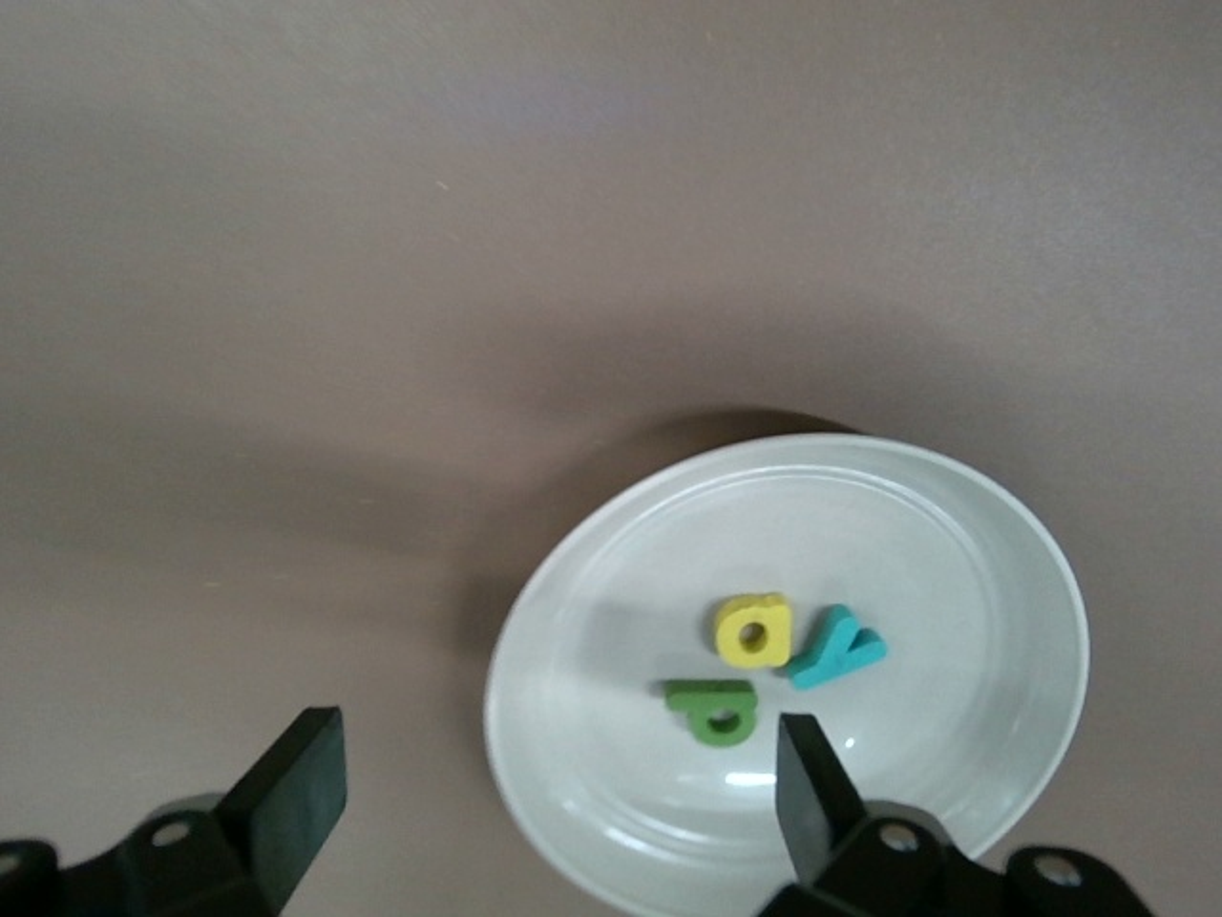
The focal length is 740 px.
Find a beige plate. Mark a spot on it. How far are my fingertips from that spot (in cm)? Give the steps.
Where the fingertips would meet: at (567, 730), depth ≈ 16.4 cm
Beige plate: at (631, 765), depth ≈ 27.1 cm
Ahead = object depth - fingertip depth = 27.1 - 16.4 = 10.7 cm
Right of the fingertips ≈ 1.6 cm
Down from the fingertips ≈ 5.2 cm
Distance = √(ahead² + right² + down²) = √(10.7² + 1.6² + 5.2²) = 12.0 cm
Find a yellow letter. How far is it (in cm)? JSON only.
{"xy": [753, 631], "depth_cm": 25.4}
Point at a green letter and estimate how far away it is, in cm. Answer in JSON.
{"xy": [715, 711], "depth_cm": 25.7}
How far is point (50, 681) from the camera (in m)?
0.254
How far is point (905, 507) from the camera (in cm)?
23.4
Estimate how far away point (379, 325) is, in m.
0.217
